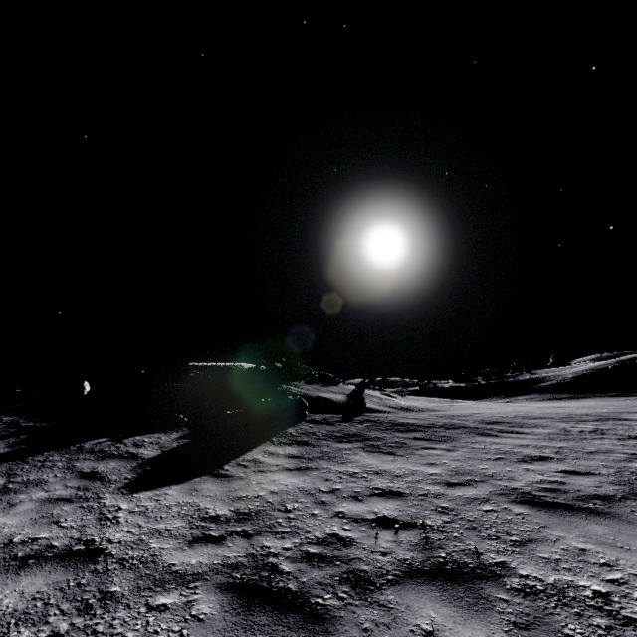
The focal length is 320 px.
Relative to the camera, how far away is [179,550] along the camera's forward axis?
3648 millimetres

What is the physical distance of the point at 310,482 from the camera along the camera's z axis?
5914 millimetres

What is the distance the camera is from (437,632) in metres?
2.41

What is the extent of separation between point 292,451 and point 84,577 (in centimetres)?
539

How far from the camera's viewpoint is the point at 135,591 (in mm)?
3000

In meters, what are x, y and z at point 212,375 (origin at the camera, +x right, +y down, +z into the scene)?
(-6.22, 3.36, 18.70)

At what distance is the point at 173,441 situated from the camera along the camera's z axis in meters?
8.80

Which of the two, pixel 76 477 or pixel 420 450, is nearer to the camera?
pixel 76 477

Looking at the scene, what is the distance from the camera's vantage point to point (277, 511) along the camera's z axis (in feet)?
15.4

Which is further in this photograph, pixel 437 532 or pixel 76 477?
pixel 76 477

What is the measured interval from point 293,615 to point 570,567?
2718 mm

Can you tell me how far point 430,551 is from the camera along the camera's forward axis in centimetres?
349

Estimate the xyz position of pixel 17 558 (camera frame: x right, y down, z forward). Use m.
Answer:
(-3.31, 2.65, 3.51)

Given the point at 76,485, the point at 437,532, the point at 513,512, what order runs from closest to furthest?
1. the point at 437,532
2. the point at 513,512
3. the point at 76,485

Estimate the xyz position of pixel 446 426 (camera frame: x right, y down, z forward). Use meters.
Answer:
(4.50, 3.80, 11.21)

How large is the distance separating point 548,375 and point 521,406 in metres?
13.6

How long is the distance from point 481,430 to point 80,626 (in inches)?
431

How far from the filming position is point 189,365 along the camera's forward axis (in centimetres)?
2131

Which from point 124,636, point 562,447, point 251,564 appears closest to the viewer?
point 124,636

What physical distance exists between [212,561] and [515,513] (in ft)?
12.8

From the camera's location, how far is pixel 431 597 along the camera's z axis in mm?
2783

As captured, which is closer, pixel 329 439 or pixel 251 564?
pixel 251 564

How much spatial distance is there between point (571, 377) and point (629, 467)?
2280cm
